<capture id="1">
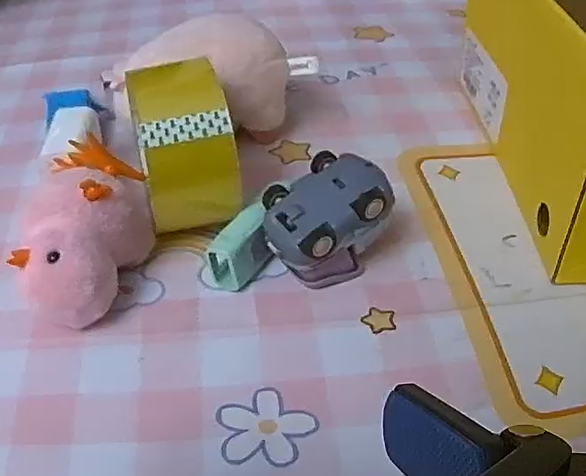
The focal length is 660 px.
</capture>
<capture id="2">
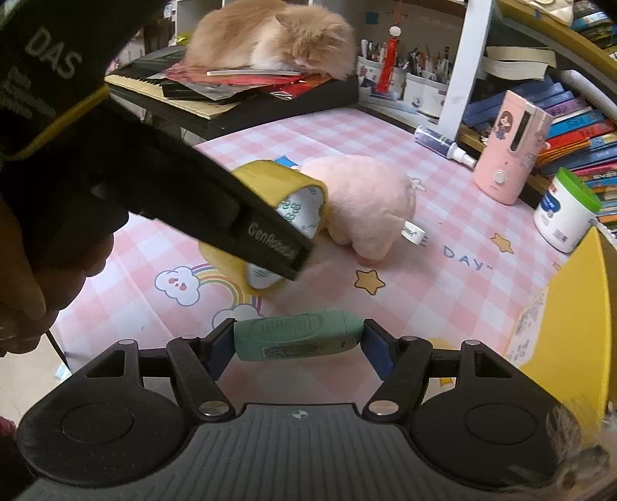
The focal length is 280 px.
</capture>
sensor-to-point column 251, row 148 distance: 0.373 metres.
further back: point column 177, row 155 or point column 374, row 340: Point column 374, row 340.
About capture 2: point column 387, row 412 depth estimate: 0.054 metres.
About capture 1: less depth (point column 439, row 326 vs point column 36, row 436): Point column 36, row 436.
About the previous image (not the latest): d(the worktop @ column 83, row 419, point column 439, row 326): 0.166 metres.
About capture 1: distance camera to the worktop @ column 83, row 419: 0.260 metres.
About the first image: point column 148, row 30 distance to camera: 0.564 metres.
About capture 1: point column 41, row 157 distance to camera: 0.335 metres.
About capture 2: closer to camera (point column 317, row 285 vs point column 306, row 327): Point column 306, row 327.
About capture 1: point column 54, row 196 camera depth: 0.289 metres.
